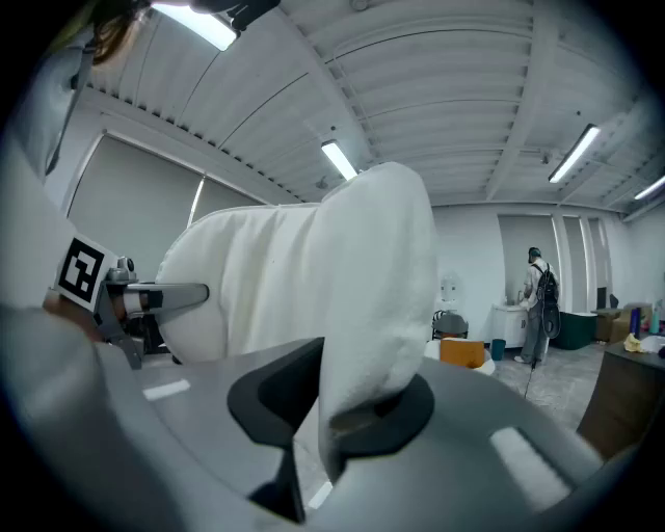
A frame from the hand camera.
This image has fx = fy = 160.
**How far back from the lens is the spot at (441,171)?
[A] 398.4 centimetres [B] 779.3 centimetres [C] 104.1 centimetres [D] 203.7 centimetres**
D

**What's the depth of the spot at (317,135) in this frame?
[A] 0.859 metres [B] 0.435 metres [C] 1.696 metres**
C

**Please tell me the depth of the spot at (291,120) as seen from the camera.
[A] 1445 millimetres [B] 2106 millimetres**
A

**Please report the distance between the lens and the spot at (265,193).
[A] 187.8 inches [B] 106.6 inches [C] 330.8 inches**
B

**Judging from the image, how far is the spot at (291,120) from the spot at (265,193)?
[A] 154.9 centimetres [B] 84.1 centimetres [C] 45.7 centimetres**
A

